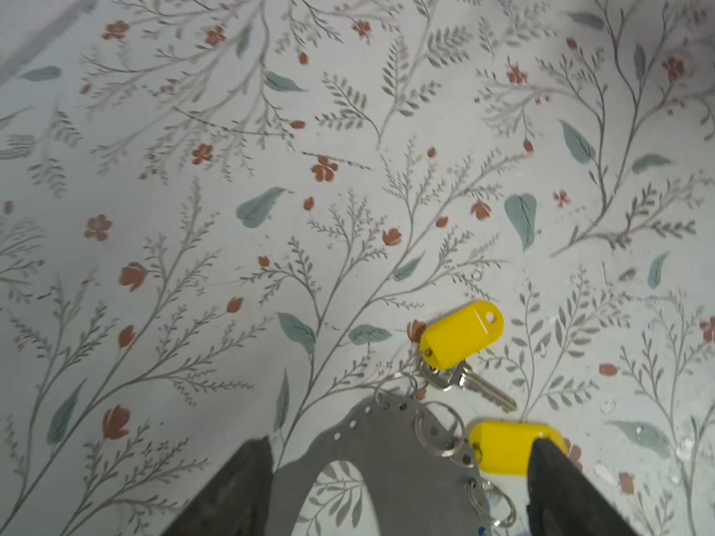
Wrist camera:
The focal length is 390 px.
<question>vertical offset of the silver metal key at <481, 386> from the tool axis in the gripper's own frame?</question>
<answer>It's 7.0cm down.</answer>
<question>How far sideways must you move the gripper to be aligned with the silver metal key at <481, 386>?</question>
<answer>Approximately 4.6cm to the right.</answer>
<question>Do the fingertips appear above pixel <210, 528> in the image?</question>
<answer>Yes.</answer>
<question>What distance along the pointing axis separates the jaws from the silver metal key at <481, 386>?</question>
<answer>Still 8.8cm.</answer>
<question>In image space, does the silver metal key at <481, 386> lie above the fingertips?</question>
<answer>Yes.</answer>
